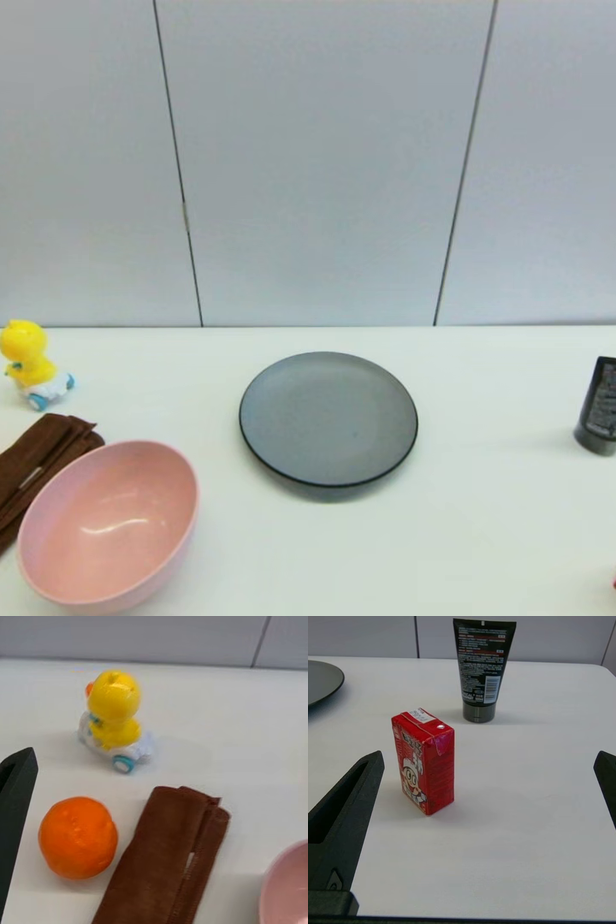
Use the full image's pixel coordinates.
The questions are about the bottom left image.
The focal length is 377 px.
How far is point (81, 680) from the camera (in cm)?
53.0
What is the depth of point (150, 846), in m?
0.36
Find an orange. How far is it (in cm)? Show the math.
Location: (78, 838)
Edges: (61, 801), (95, 876)
Size in the image = √((95 − 61)² + (876 − 801)²) = 82 px
Real size ≈ 7.6 cm
Depth = focal length × real size ÷ size in the image = 377 × 7.6 ÷ 82 = 34.9 cm
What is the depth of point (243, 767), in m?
0.46
